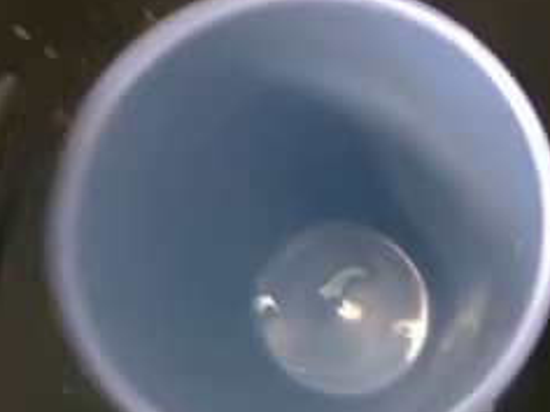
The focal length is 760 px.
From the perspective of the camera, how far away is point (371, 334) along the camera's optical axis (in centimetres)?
19.6

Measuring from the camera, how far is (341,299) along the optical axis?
19.9cm

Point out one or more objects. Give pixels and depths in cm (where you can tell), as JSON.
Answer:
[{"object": "light blue cup", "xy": [306, 226], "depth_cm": 19.9}, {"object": "little clear water", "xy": [336, 303]}]

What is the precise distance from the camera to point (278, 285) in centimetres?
20.0

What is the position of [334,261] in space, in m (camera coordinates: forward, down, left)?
(0.201, 0.014, -0.015)

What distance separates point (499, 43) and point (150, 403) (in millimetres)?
167

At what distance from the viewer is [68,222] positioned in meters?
0.120

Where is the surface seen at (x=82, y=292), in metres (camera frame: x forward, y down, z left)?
(0.120, 0.014, 0.030)

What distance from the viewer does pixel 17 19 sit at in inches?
10.22

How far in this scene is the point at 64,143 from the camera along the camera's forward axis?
0.793 feet

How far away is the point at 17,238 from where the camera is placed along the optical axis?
0.237 m

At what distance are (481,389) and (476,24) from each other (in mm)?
160

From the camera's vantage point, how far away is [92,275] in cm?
12.3
